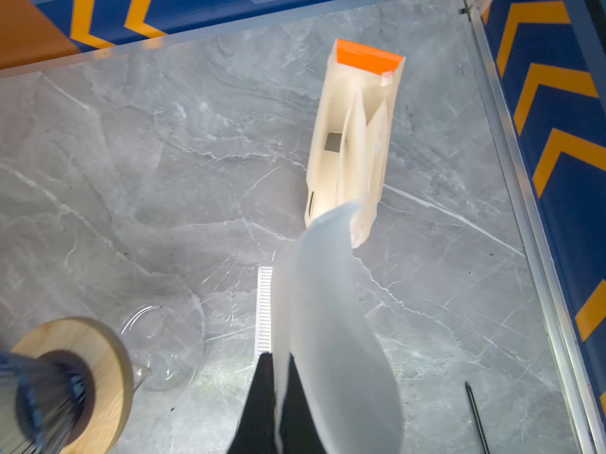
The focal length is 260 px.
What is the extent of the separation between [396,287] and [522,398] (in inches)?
6.15

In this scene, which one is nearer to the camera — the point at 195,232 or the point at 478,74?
the point at 195,232

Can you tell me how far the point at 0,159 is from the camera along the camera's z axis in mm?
316

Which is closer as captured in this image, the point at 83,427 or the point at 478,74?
the point at 83,427

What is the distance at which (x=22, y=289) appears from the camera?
29.5 cm

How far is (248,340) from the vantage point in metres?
0.291

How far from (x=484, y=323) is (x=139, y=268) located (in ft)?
1.308

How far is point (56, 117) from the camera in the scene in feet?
1.062

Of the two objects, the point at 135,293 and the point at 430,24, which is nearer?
the point at 135,293

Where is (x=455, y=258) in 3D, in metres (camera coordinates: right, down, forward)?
(0.169, 0.033, 0.305)

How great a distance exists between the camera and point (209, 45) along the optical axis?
0.339 m

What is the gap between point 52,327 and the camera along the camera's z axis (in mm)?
175

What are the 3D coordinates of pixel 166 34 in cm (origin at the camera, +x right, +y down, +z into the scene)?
(-20.4, -26.9, 35.6)

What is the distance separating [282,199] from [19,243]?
1.145 ft

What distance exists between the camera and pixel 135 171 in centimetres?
31.5

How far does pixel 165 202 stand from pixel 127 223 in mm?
55

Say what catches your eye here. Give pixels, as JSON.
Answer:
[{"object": "glass carafe", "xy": [161, 345]}]

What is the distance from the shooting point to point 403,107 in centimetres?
32.7
